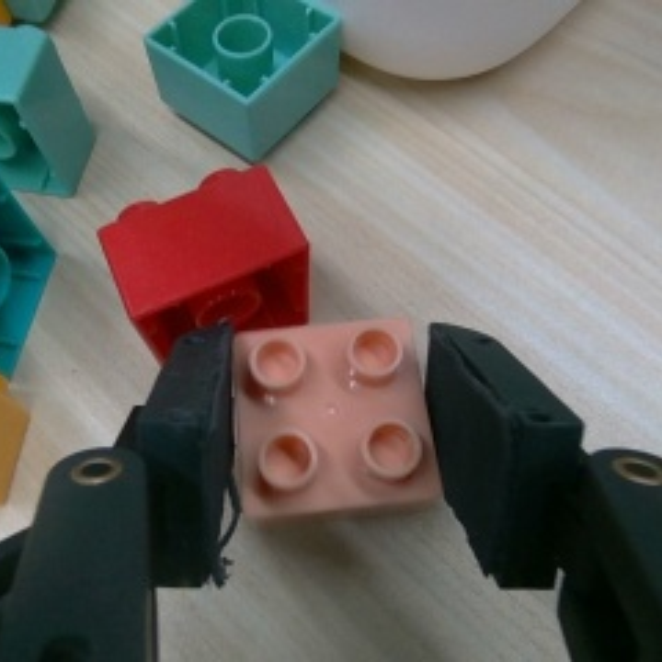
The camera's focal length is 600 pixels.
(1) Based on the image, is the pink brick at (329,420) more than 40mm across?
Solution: no
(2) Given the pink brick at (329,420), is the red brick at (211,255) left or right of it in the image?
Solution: left
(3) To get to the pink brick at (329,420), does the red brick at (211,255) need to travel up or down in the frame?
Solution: down
